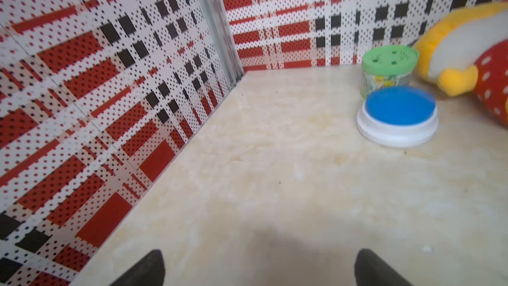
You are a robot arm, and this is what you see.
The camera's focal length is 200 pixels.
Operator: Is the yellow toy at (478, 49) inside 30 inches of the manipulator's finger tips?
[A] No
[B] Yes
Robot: [B]
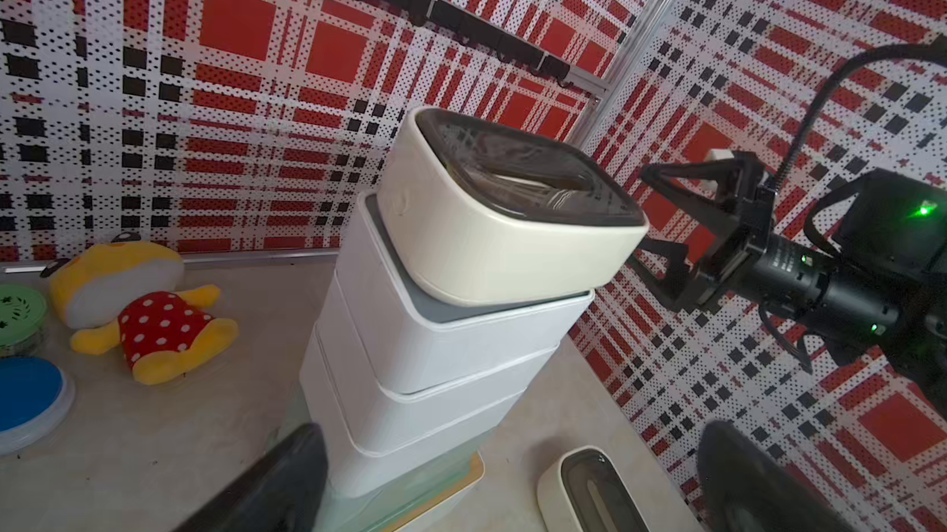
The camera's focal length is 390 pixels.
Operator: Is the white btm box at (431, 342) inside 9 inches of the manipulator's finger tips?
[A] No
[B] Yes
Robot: [B]
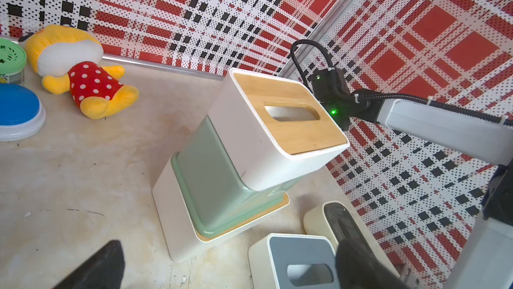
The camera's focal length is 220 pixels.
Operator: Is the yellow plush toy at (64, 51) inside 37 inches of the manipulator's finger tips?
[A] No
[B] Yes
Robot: [B]
